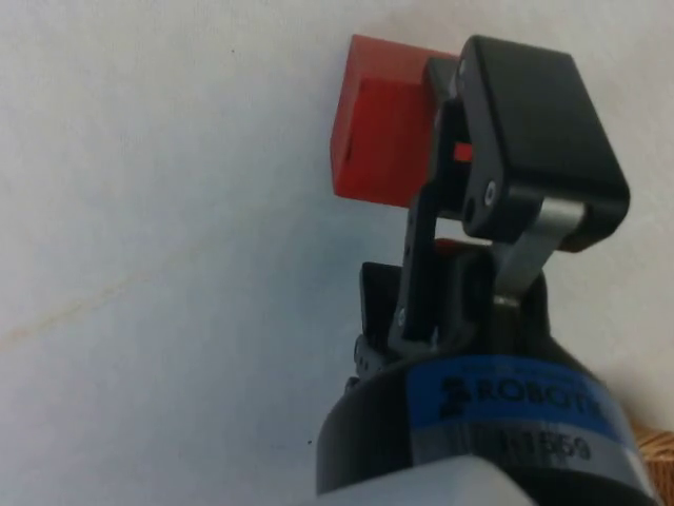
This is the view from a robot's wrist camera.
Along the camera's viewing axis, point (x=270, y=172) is 29.1 cm out.
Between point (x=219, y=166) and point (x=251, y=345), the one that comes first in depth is point (x=219, y=166).
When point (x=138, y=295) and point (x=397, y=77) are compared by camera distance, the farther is point (x=138, y=295).
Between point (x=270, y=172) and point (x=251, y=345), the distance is 10.4 cm.
